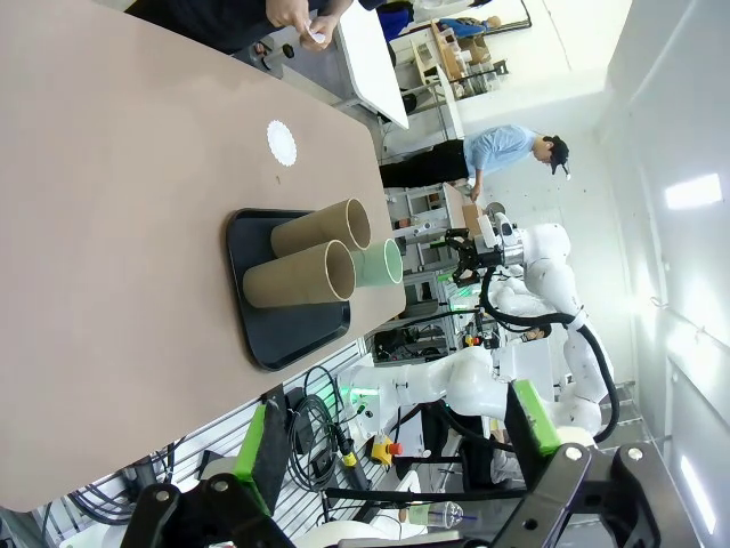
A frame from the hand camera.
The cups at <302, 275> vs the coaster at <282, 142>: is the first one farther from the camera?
Nope.

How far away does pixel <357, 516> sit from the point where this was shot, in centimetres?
~105.6 cm.

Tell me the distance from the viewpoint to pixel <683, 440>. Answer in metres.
~3.042 m.

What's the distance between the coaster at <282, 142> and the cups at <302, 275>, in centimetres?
~35.9 cm.

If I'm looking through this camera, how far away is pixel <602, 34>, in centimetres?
~377.5 cm.

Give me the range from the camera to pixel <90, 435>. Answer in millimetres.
~341 mm.

